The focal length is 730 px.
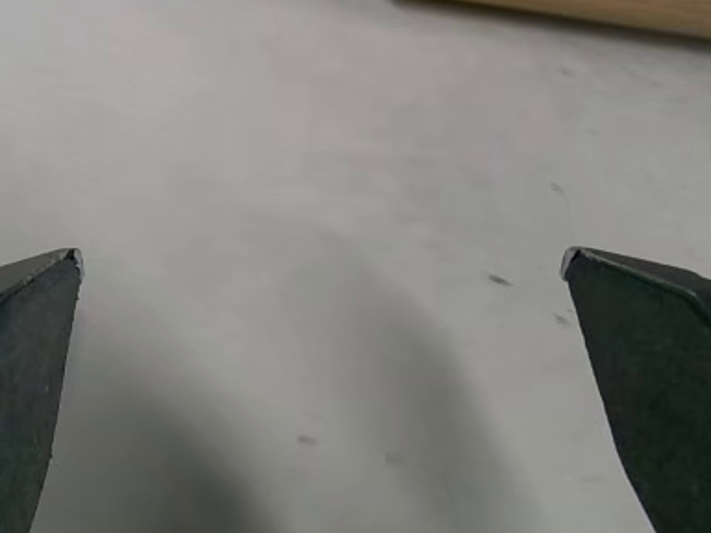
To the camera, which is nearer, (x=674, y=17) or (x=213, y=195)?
(x=213, y=195)

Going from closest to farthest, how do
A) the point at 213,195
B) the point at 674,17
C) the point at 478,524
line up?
the point at 478,524
the point at 213,195
the point at 674,17

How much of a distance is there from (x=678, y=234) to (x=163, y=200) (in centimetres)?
12.0

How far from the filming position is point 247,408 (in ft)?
0.40

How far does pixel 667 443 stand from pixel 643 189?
0.12 m

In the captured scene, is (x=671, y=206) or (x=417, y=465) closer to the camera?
(x=417, y=465)

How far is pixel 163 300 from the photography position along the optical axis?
0.13m

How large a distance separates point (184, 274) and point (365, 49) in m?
0.09

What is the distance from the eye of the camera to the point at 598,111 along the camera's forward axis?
208mm

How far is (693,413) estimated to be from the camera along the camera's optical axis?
80mm

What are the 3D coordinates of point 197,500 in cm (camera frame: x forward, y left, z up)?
(10.9, 2.4, -3.5)

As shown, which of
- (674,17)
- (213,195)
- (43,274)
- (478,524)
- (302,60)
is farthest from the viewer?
(674,17)

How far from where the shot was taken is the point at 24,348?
7.8 centimetres

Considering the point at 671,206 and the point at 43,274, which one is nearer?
the point at 43,274

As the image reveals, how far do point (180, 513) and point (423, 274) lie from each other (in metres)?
0.07

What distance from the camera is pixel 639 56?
0.761 ft

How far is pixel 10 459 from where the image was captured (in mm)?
73

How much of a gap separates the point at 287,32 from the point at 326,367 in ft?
0.33

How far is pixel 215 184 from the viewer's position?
0.494 feet

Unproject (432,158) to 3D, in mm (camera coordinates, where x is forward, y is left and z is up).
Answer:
(176, -18, 26)

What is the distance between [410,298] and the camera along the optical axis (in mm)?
146

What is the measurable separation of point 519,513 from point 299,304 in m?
0.05

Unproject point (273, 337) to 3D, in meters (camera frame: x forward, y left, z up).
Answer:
(0.132, 0.015, -0.013)
